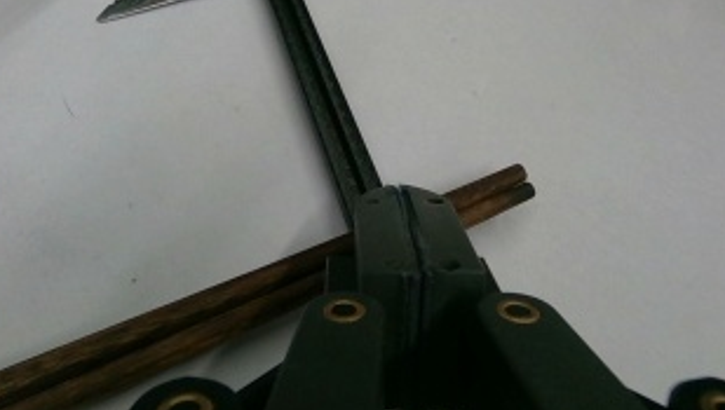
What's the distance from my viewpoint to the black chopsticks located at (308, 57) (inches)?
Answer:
5.6 inches
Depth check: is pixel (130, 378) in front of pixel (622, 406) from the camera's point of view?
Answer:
no
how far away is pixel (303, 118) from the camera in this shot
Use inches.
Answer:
5.5 inches
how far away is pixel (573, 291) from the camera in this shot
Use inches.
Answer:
5.1 inches
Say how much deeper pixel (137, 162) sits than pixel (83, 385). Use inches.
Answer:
1.1 inches
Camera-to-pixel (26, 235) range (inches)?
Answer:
4.4 inches
